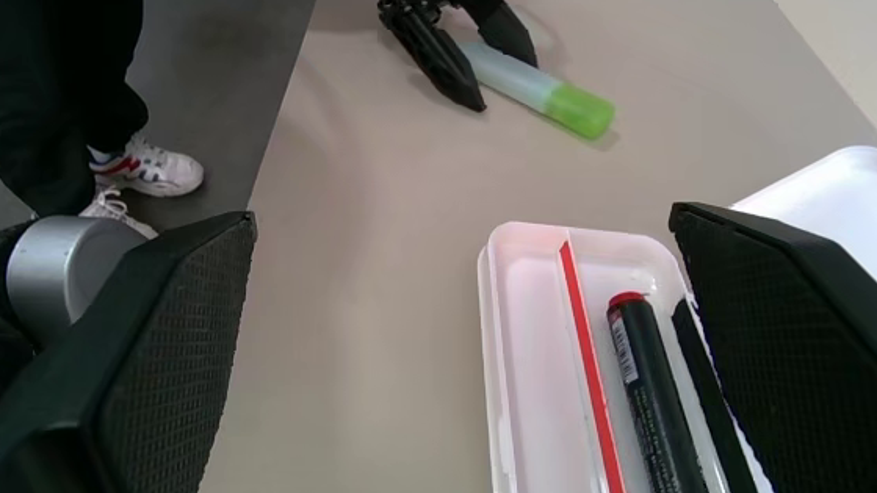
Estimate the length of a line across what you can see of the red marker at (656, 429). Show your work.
Actual size ≈ 1.8 cm
Endpoints: (637, 435), (687, 420)
Apparent size = √((687 − 637)² + (435 − 420)²) = 52 px
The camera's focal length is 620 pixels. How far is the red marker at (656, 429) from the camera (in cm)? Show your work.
Depth = focal length × actual size ÷ apparent size = 620 × 1.8 ÷ 52 = 21.5 cm
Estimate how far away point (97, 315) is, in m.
0.066
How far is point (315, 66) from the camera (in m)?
0.380
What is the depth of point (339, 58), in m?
0.389
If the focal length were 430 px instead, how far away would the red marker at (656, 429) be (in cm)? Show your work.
Depth = focal length × actual size ÷ apparent size = 430 × 1.8 ÷ 52 = 14.9 cm
